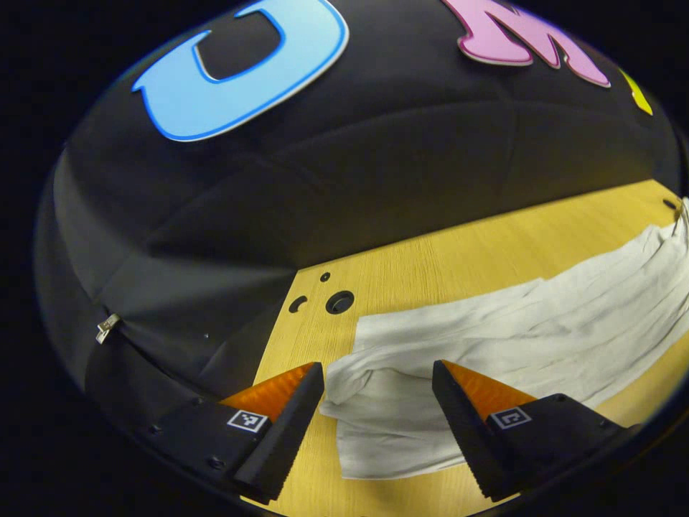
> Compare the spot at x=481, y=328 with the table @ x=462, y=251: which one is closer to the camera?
the spot at x=481, y=328
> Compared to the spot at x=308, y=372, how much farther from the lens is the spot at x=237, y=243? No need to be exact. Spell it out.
two hundred eighty-nine millimetres
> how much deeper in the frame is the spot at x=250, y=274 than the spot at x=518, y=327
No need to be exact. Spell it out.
three hundred fifteen millimetres
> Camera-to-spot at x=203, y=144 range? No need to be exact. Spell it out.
two hundred forty-eight millimetres
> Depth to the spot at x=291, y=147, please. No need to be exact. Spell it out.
two hundred sixty-eight millimetres
